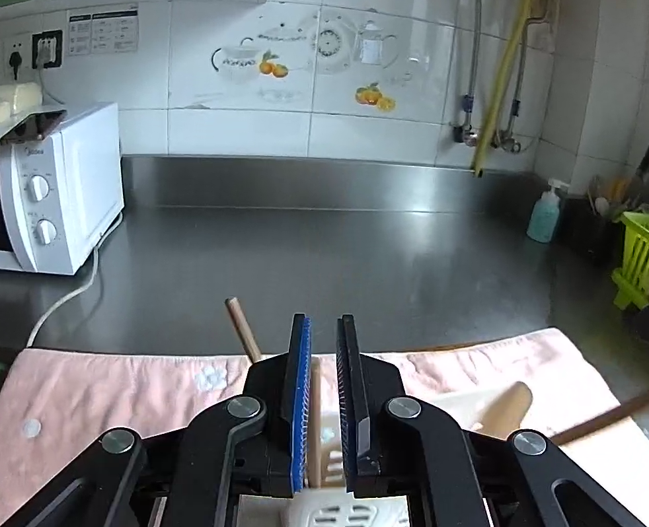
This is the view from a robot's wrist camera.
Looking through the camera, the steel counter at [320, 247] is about 807 millimeters away.
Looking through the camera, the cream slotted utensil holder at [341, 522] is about 241 millimeters away.
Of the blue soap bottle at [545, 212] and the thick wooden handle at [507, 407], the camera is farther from the blue soap bottle.
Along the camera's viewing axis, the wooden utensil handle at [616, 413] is 209 millimeters out.
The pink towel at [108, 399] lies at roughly 401 millimeters from the camera.
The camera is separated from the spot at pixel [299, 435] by 80 millimeters.
